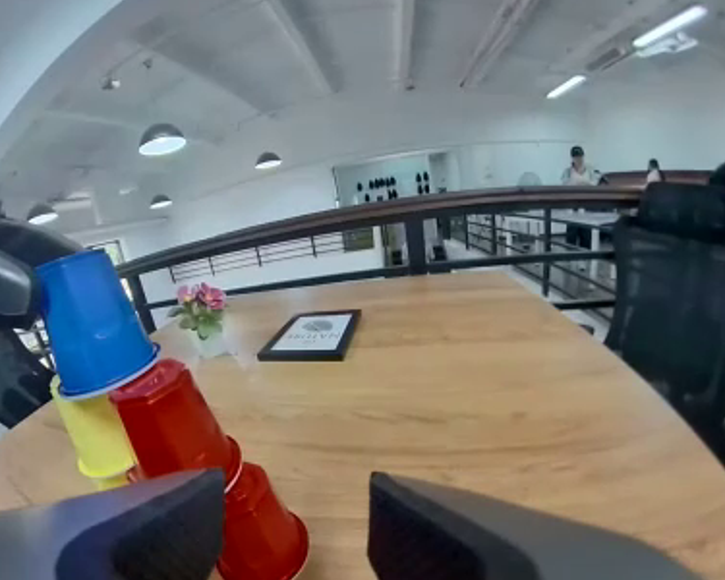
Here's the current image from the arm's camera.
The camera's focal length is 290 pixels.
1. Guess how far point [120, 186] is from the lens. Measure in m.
4.402 metres
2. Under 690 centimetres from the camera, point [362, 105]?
yes
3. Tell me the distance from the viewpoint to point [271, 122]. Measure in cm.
513.4 centimetres
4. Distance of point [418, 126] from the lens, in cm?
531.4 centimetres
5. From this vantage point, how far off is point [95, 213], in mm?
3992 millimetres
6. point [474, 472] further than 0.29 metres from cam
no
